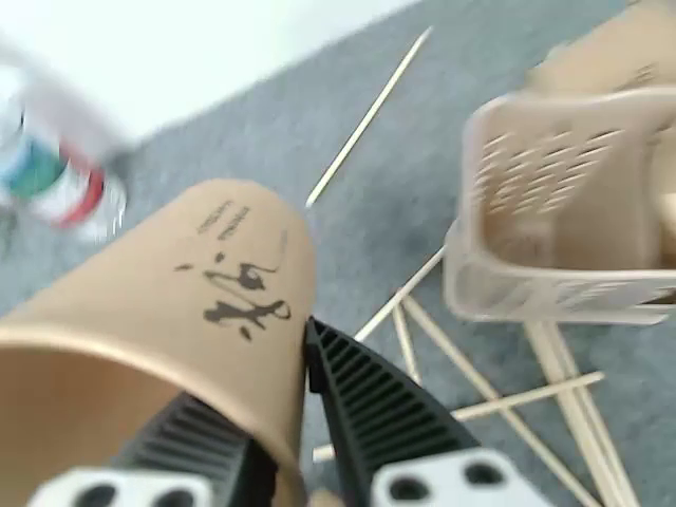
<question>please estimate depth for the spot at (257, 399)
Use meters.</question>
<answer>That's 0.090 meters.</answer>
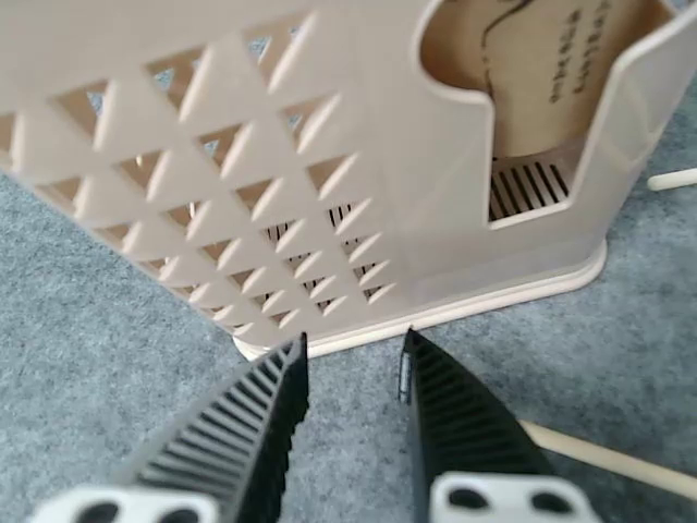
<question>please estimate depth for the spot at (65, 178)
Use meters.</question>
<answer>That's 0.091 meters.</answer>
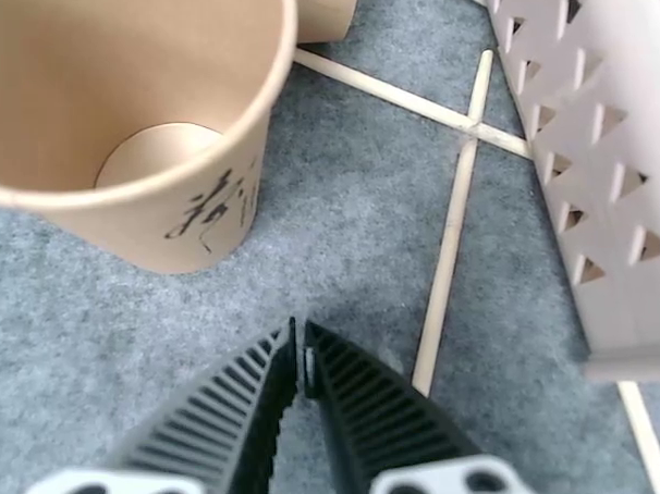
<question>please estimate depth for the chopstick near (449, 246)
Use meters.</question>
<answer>That's 0.171 meters.</answer>
